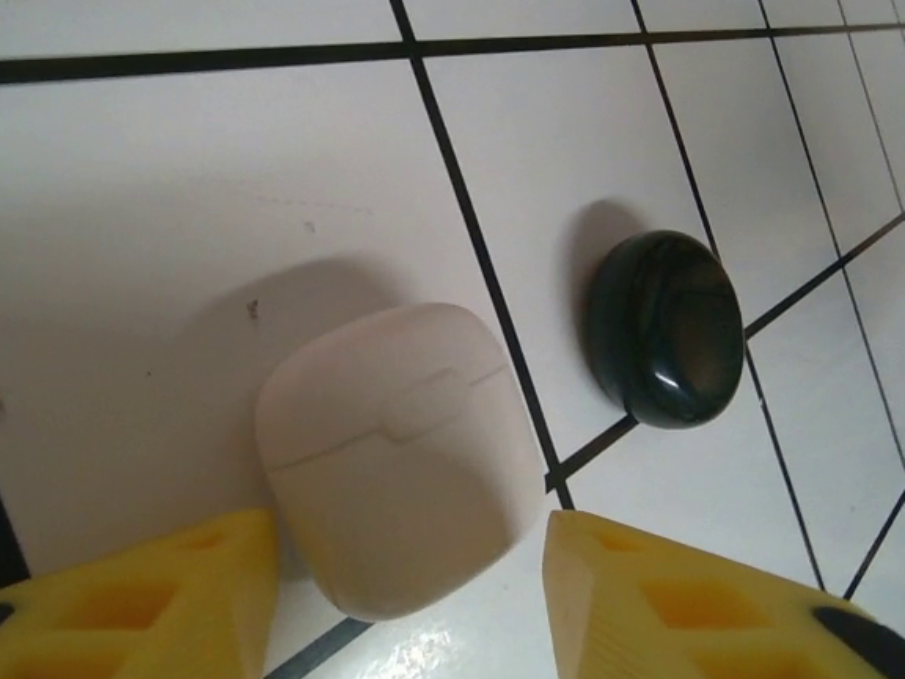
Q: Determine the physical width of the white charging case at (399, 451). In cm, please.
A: Close to 4.1 cm.
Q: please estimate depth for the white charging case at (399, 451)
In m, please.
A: The depth is 0.090 m.
